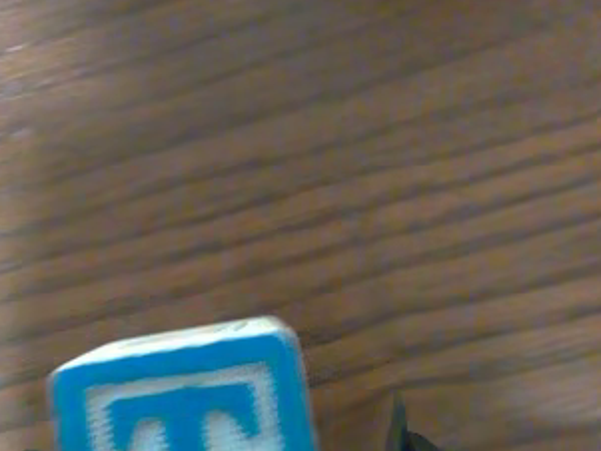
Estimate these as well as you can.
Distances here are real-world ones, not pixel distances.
Distance (point (0, 144), point (446, 234)):
0.08 metres.
point (152, 428) → point (456, 96) length:
0.07 metres.
depth reading for point (446, 234):
0.11 metres.
larger camera distance point (0, 144) or point (258, 382):
Point (0, 144).
more distant of point (152, 428) / point (488, 28):
Point (488, 28).
point (162, 114) camera depth:
0.11 metres.
